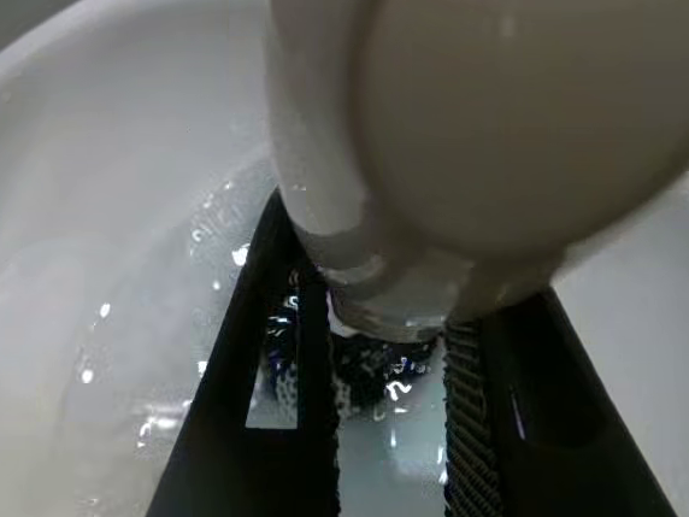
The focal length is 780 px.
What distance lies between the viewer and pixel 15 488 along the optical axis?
25.5 centimetres

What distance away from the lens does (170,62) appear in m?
0.237

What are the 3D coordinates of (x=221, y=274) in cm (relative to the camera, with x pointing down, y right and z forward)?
(0.5, -4.5, 28.4)

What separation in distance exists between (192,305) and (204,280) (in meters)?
0.010

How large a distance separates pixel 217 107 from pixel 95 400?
0.111 metres

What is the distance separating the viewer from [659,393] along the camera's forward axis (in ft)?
0.810

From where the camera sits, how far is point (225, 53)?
0.800 feet

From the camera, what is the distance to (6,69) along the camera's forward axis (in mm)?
207

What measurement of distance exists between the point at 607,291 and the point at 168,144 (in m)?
0.155

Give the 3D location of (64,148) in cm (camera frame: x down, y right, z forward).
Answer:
(-3.4, -8.6, 23.5)

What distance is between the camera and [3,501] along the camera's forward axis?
253 mm

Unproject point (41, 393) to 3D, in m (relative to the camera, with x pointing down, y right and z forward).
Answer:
(0.045, -0.103, 0.260)

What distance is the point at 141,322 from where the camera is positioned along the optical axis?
0.278 m

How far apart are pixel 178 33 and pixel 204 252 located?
0.086 metres

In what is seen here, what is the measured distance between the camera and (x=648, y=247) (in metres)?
0.245

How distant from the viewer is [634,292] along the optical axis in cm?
25.4
